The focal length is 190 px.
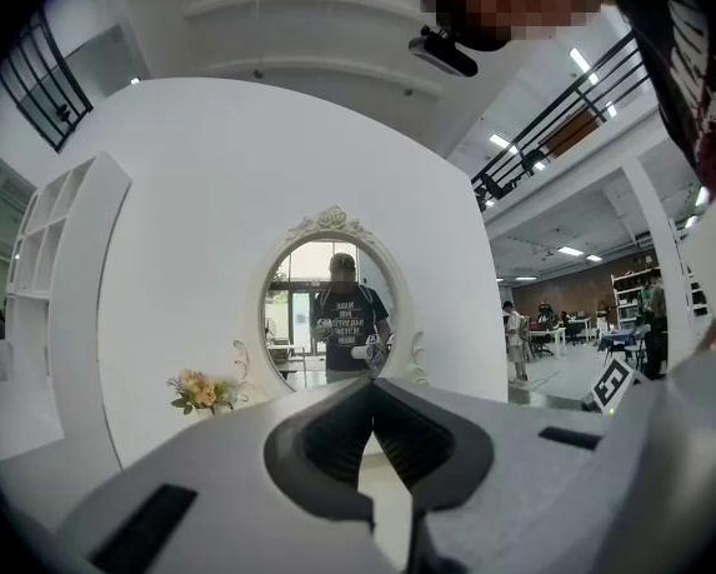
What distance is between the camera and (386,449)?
85mm

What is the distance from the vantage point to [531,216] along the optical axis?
206.6cm

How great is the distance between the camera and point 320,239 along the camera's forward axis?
63.7cm

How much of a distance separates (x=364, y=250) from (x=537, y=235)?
4018 millimetres

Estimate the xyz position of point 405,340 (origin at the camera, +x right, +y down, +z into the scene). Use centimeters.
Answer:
(16.2, 18.6, 62.1)

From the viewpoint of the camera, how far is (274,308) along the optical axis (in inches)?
22.36

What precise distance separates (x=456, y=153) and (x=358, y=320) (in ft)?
19.72

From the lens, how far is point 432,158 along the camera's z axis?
35.29 inches

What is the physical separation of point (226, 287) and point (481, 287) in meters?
1.01

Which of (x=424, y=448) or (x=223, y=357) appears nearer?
(x=424, y=448)

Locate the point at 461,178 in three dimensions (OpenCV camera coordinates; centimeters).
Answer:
(59.9, -64.0, 92.0)

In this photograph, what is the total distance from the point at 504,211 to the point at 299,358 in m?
3.55

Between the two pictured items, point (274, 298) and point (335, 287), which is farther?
point (335, 287)

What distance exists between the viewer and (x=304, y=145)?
0.70 meters

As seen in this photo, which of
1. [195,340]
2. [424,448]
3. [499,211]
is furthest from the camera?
[499,211]

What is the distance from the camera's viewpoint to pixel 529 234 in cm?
263.2

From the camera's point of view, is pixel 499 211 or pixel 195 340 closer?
pixel 195 340

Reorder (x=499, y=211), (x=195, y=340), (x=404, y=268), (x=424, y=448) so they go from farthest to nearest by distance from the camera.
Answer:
(x=499, y=211) > (x=404, y=268) > (x=195, y=340) > (x=424, y=448)

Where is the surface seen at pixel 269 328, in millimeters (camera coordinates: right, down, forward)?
(-275, 127, 550)

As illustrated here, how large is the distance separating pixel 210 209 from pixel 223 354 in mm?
494

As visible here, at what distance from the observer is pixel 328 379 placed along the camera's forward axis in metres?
0.58

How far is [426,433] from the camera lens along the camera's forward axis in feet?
0.19

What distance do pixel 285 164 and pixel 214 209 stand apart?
0.32 meters
